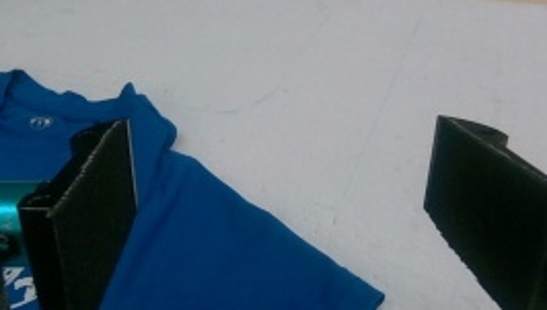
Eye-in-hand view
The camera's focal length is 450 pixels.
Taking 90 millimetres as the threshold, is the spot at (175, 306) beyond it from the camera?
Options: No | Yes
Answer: Yes
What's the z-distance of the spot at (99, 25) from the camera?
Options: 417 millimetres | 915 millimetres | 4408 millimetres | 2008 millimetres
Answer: 417 millimetres
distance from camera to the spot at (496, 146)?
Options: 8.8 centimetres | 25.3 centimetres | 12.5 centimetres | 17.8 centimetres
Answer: 8.8 centimetres
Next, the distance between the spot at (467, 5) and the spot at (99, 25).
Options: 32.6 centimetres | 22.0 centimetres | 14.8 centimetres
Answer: 32.6 centimetres
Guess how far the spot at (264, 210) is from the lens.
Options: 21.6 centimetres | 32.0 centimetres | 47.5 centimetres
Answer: 21.6 centimetres
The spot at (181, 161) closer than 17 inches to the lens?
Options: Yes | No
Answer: Yes
